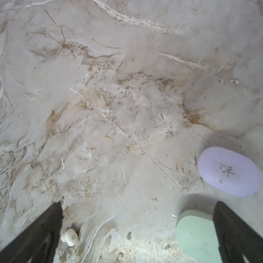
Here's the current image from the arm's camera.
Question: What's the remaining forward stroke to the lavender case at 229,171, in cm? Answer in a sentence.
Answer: Only counting the approach direction, the lavender case at 229,171 is forward of the fingertip plane by 6.2 centimeters.

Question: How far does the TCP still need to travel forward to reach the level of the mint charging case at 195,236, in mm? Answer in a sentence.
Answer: The forward distance from the fingertips along the gripper's pointing direction to the mint charging case at 195,236 is 37 millimeters.

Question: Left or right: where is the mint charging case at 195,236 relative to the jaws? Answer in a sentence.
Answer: The lateral correction needed for the mint charging case at 195,236 is to the right.

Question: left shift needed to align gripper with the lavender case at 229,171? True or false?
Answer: false

